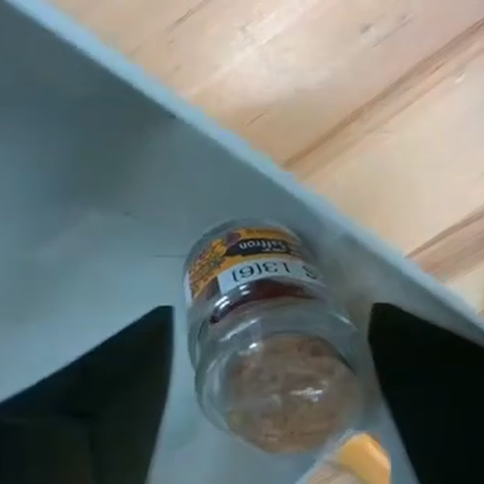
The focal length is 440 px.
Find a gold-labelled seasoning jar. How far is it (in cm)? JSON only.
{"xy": [276, 344], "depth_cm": 8.8}
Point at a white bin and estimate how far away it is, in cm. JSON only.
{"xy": [19, 180], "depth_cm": 12.1}
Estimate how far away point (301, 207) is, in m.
0.138
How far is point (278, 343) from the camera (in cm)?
8.8
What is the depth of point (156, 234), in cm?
13.4
